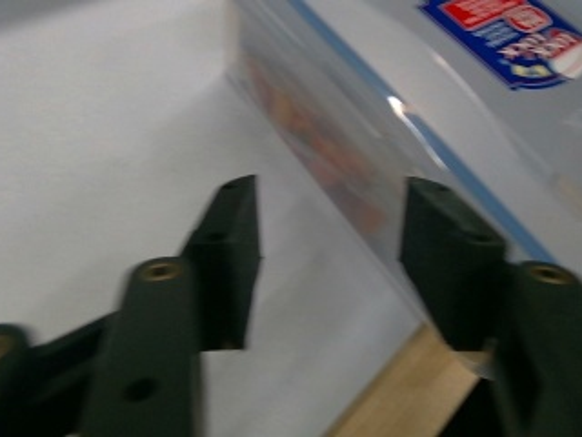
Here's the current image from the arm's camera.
### How far is the spot at pixel column 301, row 341 from where the picture was taken?
A. 0.13 m
B. 0.21 m
A

### What's the camera depth reading for the spot at pixel column 159, row 206?
A. 0.15 m
B. 0.08 m
A

### From where this photo was taken, how far away is the spot at pixel column 424, row 370?
A. 0.06 m
B. 0.09 m
C. 0.14 m
D. 0.04 m
C

### Is distance camera to the spot at pixel column 377, row 376 smaller than 0.06 m?
A. No
B. Yes
A

### Answer this for the image: the spot at pixel column 66, row 304 closer to the camera than the spot at pixel column 119, row 326?
A. No
B. Yes
A

### What depth does the camera see the spot at pixel column 77, row 254 at?
A. 0.25 m
B. 0.08 m
C. 0.14 m
D. 0.04 m
C

